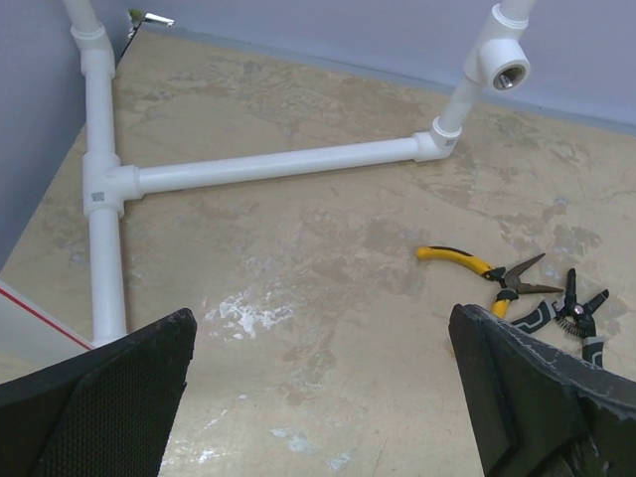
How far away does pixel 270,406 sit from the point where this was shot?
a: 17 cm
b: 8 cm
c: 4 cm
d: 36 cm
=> d
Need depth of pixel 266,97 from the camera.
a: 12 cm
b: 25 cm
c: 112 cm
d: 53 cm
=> d
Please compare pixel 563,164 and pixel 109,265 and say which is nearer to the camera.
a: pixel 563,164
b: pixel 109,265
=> b
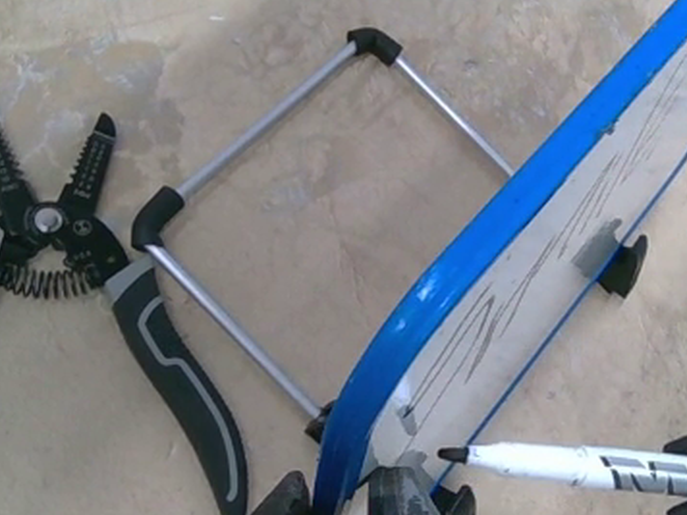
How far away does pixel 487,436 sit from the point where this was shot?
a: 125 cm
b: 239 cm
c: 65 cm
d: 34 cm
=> d
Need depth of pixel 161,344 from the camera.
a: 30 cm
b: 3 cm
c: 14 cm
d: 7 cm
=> a
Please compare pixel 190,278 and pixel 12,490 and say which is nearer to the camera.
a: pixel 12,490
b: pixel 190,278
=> a
